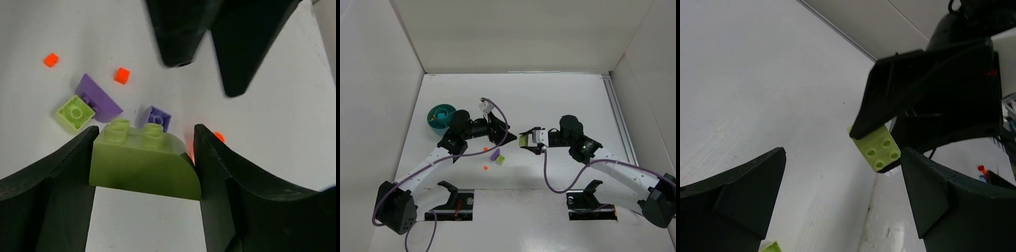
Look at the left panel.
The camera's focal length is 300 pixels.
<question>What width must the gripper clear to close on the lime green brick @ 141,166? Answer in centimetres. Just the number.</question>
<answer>4.1</answer>
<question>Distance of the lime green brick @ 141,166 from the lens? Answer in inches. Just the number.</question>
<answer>4.9</answer>
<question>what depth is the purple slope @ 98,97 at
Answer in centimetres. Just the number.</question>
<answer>34.8</answer>
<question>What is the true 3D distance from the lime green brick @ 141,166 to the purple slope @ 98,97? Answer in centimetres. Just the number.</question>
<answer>23.5</answer>
